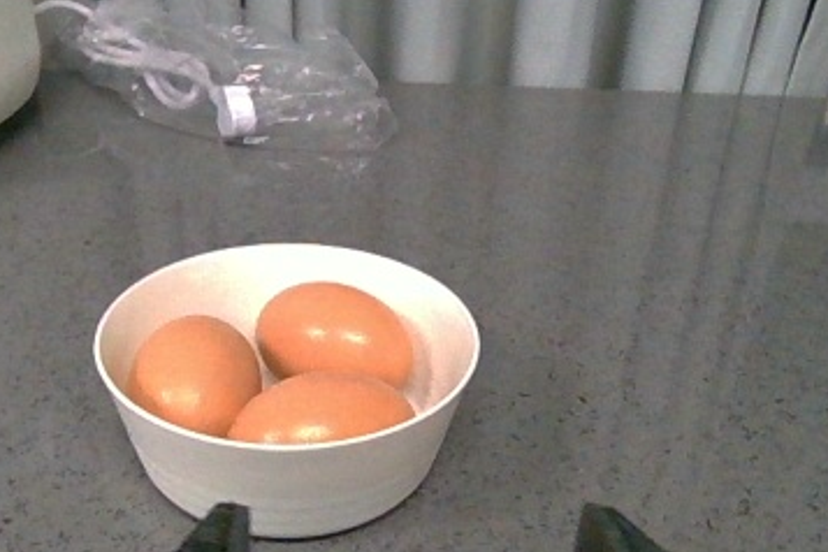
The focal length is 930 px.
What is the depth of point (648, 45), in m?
0.68
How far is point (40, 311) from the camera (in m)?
0.39
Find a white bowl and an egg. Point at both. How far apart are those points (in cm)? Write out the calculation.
White bowl: at (298, 488), depth ~ 24.9 cm
Egg: at (316, 325), depth ~ 30.7 cm
Gap in the image plane ~ 4.4 cm
Depth gap = 30.7 - 24.9 = 5.8 cm
Straight-line distance = sqrt(gap in the image plane**2 + depth gap**2) = sqrt(4.4**2 + 5.8**2) = 7.3 cm
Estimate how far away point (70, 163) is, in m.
0.54
